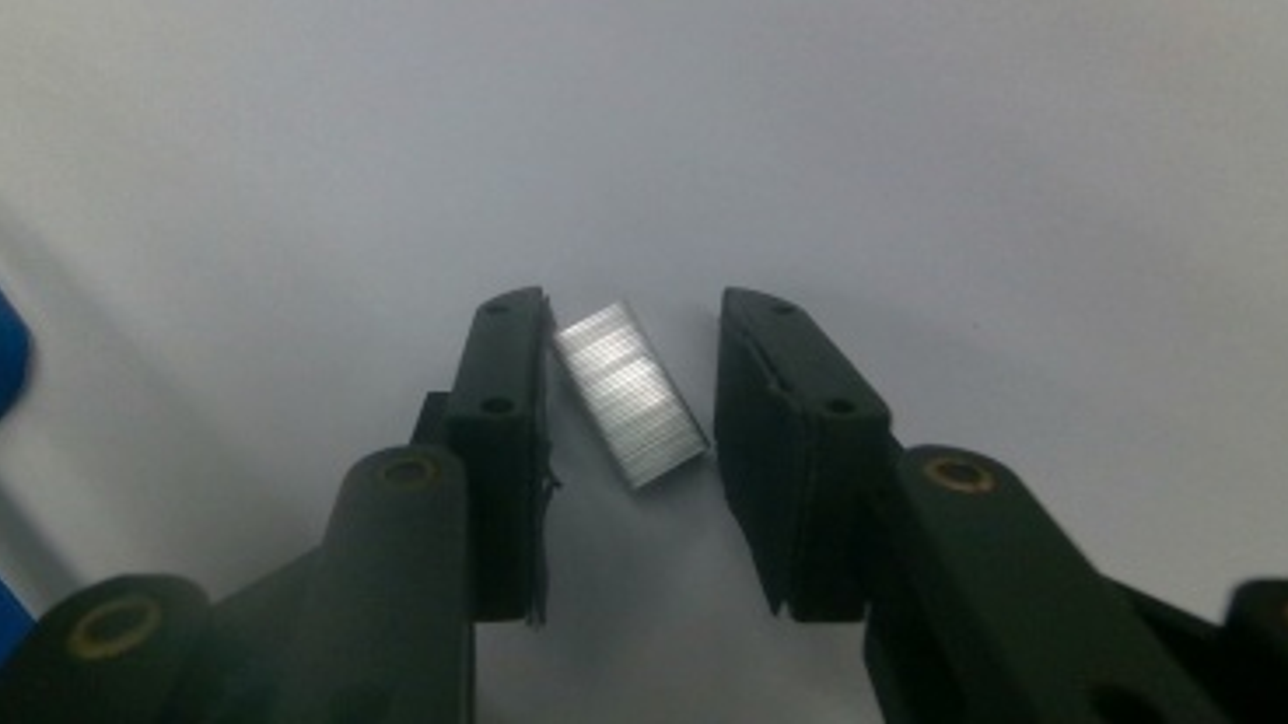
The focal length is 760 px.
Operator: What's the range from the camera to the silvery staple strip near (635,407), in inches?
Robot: 4.1
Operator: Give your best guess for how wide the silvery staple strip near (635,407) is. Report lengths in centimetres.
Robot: 1.1
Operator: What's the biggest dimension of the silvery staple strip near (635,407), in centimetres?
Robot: 2.4
